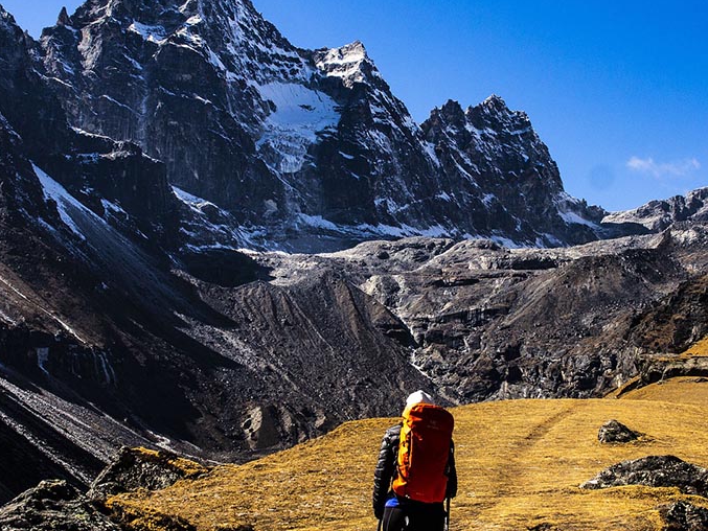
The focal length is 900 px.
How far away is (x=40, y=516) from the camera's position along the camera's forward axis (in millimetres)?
15354

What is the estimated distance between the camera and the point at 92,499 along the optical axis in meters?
17.0

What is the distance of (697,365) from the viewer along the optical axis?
46.7 metres

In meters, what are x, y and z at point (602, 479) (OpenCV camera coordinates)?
(5.73, 4.93, 20.30)

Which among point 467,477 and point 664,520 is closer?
point 664,520

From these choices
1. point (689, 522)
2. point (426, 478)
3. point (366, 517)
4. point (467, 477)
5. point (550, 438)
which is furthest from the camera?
point (550, 438)

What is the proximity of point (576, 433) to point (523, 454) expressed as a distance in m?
3.96

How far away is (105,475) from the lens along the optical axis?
23.8 meters

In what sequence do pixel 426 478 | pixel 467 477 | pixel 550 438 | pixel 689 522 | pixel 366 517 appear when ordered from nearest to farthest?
pixel 426 478 → pixel 689 522 → pixel 366 517 → pixel 467 477 → pixel 550 438

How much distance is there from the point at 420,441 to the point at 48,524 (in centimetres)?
636

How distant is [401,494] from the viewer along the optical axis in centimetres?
1317

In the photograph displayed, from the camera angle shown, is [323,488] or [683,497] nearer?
[683,497]

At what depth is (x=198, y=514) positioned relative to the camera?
1916 centimetres

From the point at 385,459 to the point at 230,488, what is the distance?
9.08 meters

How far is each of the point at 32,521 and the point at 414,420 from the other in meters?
6.64

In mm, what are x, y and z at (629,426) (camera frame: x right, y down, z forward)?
(9067, 5346, 28958)

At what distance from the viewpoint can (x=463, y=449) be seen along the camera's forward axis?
2666 cm

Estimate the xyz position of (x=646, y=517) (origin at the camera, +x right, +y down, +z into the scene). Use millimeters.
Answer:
(5421, 4688, 16269)

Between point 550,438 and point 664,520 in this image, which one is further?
point 550,438

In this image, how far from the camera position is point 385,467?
1341cm

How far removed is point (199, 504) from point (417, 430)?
8.50 metres

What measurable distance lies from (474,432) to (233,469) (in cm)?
923

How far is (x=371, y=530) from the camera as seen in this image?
17469 millimetres
